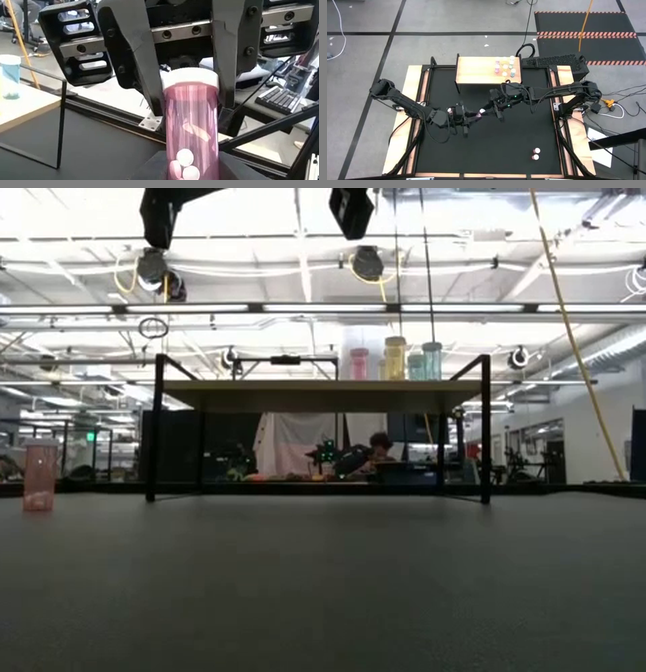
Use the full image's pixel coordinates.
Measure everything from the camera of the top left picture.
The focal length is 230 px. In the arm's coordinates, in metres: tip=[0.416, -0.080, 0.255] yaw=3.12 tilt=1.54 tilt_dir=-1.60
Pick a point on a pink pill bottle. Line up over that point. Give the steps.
Pink pill bottle: at (192, 147)
Where the gripper would land: (188, 164)
Gap right in the image ≈ -0.004 m
Gap up in the image ≈ -0.011 m (measured in the arm's xy plane; from this camera angle, the point appears above the landing spot)
Image right, in the arm's axes = (cos(yaw), sin(yaw)) = (cos(3.12), sin(3.12)) = (-1.000, 0.022)
Image up, in the arm's axes = (-sin(yaw), cos(yaw)) = (-0.022, -1.000)
Move = gap right × image right + gap up × image up = -0.004 × (-1.000, 0.022) + (-0.011) × (-0.022, -1.000) = (0.004, 0.011) m
Target = tip + move = (0.416, -0.080) + (0.004, 0.011) = (0.420, -0.069) m
Distance to move = √(0.004² + 0.011²) = 0.012 m
Lined up already (within 0.02 m)? 0.012 < 0.02, so yes
